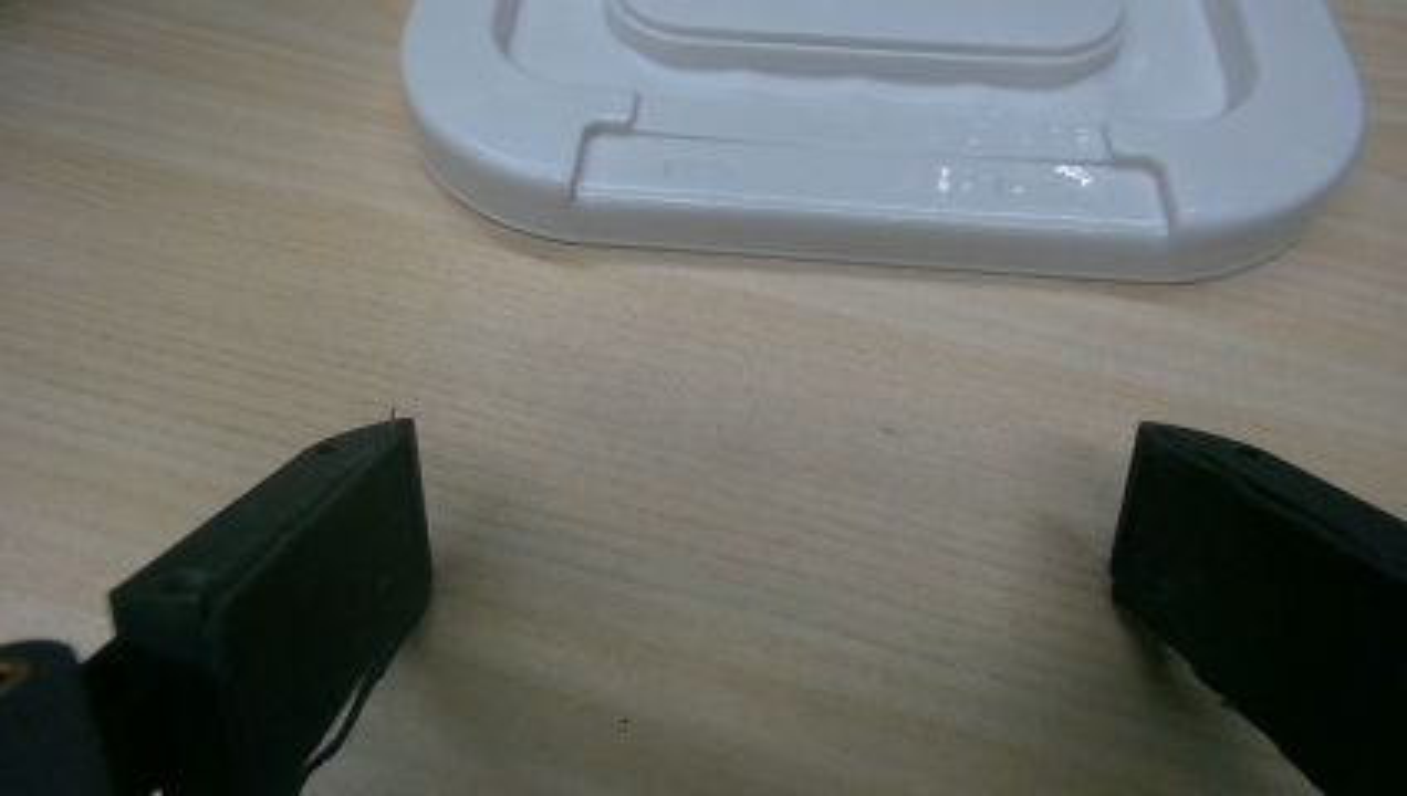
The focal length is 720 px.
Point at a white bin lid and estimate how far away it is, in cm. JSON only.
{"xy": [897, 127], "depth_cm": 12.5}
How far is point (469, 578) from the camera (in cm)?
9.8
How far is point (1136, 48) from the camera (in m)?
0.136
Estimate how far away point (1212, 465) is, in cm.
7.3
